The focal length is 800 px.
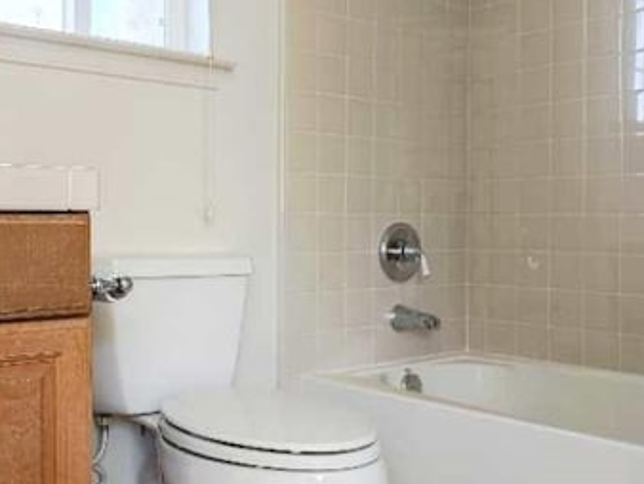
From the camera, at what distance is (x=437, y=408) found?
6.35 feet

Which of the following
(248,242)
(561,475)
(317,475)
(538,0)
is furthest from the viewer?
(538,0)

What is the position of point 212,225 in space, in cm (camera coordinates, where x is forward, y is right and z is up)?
(204, -28, 4)

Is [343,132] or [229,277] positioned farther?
[343,132]

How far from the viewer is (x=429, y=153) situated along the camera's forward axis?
8.43 feet

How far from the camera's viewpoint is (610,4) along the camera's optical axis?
2.34 metres

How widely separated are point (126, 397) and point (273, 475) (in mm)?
471

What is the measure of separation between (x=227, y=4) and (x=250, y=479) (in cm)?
125

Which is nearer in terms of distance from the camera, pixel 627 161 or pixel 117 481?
pixel 117 481

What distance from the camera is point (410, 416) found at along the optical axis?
1.98 m

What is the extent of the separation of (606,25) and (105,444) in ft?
5.85

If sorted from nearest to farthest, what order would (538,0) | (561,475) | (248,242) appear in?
(561,475) → (248,242) → (538,0)

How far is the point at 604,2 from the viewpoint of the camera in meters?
2.35

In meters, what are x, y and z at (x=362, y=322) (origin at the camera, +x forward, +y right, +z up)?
(2.36, 0.12, -0.24)

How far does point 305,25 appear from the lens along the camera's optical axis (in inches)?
87.1

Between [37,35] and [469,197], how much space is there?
1516 mm

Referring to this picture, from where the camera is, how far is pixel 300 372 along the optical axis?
2.20 meters

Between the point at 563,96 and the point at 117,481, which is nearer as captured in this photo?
the point at 117,481

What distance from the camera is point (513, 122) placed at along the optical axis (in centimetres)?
258

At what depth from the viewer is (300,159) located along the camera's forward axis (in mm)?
2200

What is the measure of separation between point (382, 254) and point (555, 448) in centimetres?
85

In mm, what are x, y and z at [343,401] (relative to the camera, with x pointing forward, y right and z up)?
(2150, 55, -424)

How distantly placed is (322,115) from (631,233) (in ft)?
3.03
